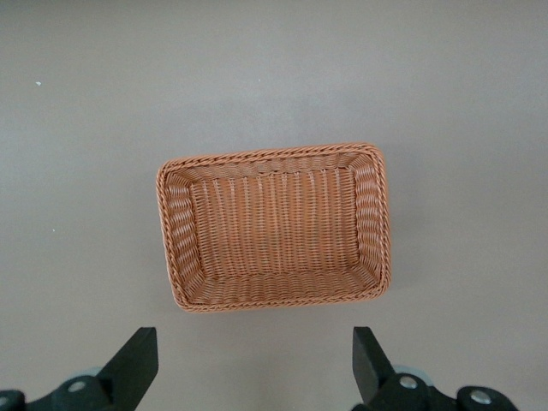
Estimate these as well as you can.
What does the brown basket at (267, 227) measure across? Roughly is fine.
24 cm
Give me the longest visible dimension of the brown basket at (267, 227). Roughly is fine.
34 cm
